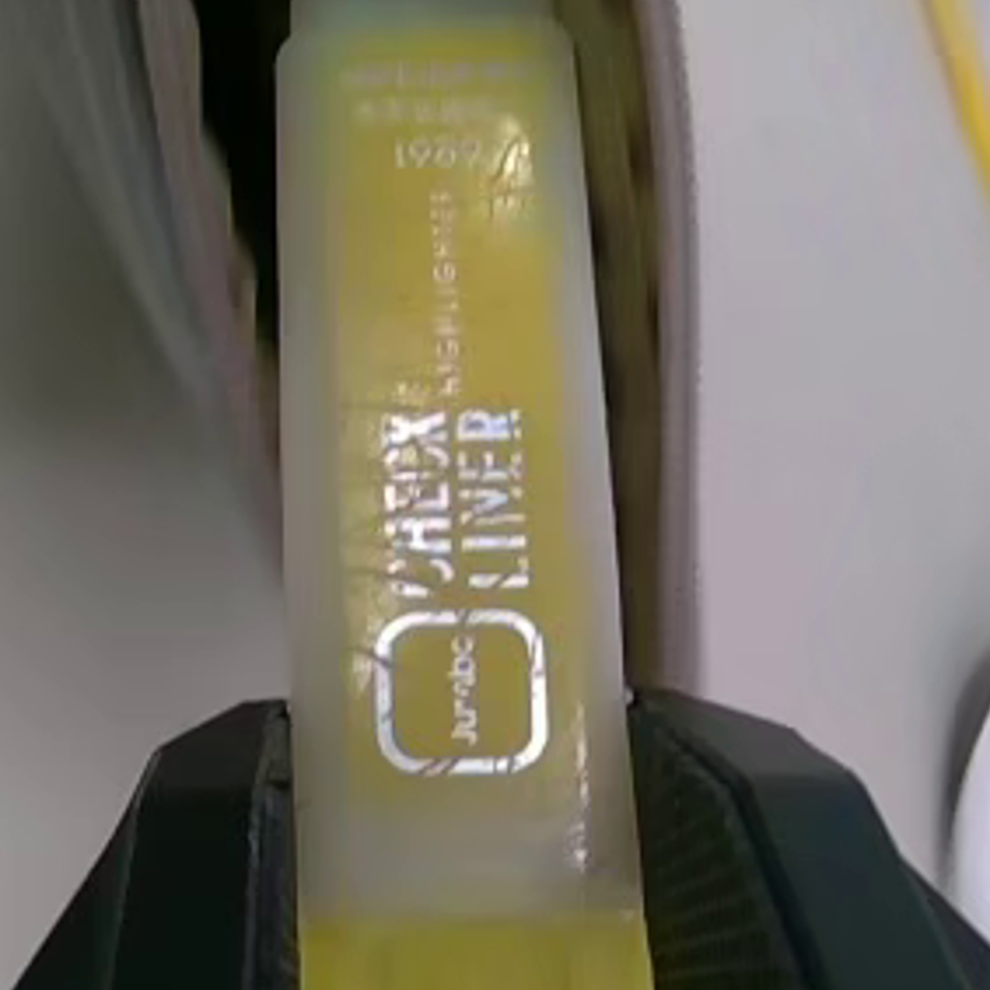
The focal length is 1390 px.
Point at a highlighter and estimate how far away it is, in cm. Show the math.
Pixel: (453, 533)
Edges: (292, 727), (624, 719)
Size in pixels = √((624 − 292)² + (727 − 719)²) = 332 px
Actual size ≈ 2.3 cm
Depth = focal length × actual size / size in pixels = 1390 × 2.3 / 332 = 9.6 cm
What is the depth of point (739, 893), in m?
0.072
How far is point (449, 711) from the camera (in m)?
0.096
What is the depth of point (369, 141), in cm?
10.6
